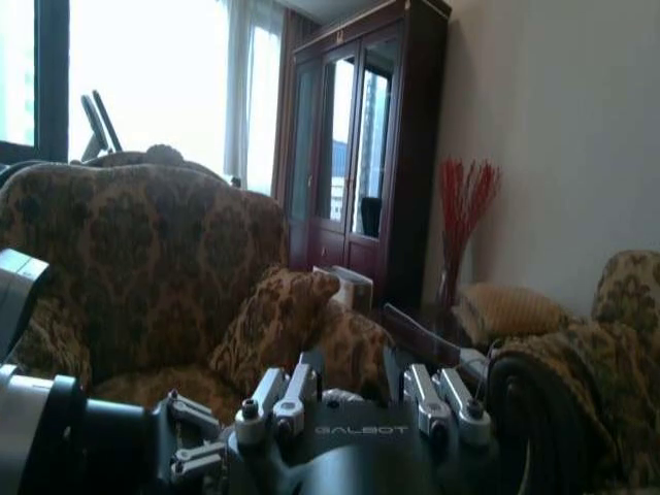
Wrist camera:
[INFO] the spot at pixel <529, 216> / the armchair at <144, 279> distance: 7 feet
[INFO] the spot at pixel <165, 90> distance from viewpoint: 11 feet
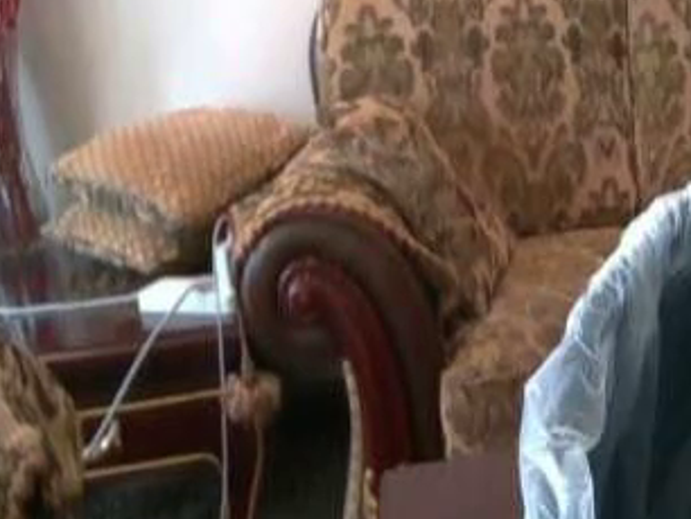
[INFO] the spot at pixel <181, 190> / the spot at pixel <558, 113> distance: 3 feet
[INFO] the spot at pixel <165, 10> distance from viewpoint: 7 feet
